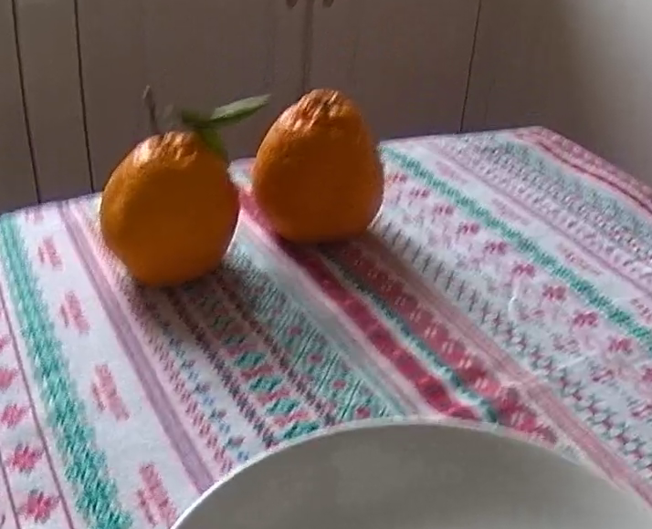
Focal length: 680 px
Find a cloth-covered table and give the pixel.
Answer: (444, 305)
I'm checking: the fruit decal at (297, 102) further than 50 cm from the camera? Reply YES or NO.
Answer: Not found.
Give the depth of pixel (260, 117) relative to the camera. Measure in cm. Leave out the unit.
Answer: 111.6
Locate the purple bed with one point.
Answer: No purple bed in view.
